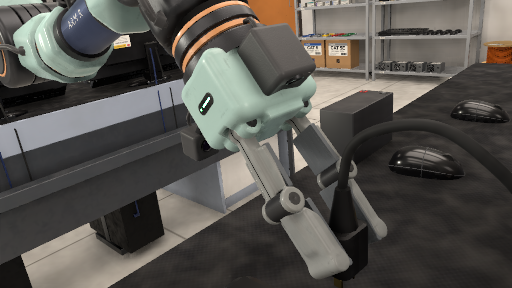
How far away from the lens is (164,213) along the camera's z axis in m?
2.069

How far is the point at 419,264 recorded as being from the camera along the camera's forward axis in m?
0.415

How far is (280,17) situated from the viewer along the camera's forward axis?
5639mm

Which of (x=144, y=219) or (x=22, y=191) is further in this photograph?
(x=144, y=219)

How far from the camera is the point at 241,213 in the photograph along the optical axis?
550 millimetres

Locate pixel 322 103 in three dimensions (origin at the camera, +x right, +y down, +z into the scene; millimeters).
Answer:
(649, -395, 3828)

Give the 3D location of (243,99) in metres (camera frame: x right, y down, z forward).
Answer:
(-0.007, -0.025, 0.222)

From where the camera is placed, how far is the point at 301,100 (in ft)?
0.826

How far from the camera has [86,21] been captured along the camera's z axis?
0.348m

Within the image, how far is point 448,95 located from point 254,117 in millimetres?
933

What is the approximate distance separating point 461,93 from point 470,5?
3229mm

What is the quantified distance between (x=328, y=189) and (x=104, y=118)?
1310 millimetres

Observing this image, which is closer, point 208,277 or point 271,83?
point 271,83

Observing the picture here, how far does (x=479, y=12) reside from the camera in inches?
156.87

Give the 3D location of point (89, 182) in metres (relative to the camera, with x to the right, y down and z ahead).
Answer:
(-0.602, 0.139, 1.418)

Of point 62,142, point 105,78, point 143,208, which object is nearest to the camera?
point 62,142

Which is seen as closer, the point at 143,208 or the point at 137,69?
the point at 137,69

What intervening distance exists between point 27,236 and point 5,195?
0.182m

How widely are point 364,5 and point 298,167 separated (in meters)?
2.679

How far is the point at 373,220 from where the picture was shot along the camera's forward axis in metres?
0.242

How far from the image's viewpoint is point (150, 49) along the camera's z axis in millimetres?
1537

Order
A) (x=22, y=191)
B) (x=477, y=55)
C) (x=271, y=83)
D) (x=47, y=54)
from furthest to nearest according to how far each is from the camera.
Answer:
1. (x=477, y=55)
2. (x=22, y=191)
3. (x=47, y=54)
4. (x=271, y=83)

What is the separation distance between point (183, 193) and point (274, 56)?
6.740 feet
